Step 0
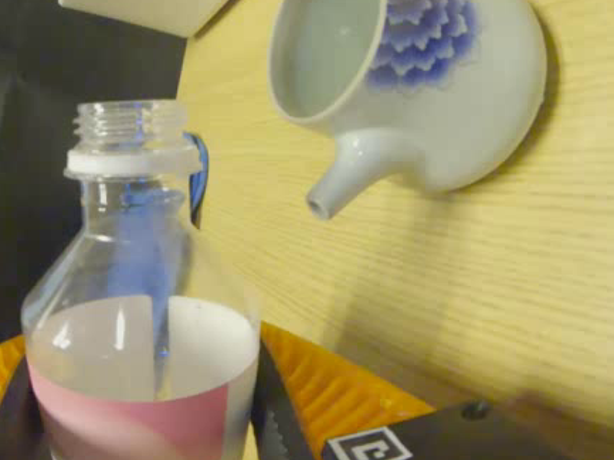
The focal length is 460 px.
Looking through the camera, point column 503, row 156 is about 13 centimeters away.
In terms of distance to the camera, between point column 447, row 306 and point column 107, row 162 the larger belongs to point column 447, row 306.
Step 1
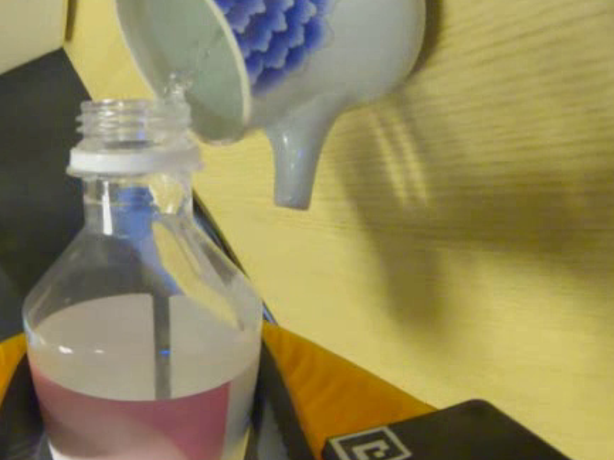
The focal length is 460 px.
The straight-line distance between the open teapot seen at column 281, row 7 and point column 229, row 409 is 10 centimeters.
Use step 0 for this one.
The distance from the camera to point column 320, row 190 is 12 centimeters.
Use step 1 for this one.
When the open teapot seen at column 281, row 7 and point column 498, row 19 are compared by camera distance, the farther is point column 498, row 19.
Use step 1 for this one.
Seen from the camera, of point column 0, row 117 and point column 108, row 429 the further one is point column 0, row 117.
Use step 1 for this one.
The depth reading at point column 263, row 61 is 8 centimeters.
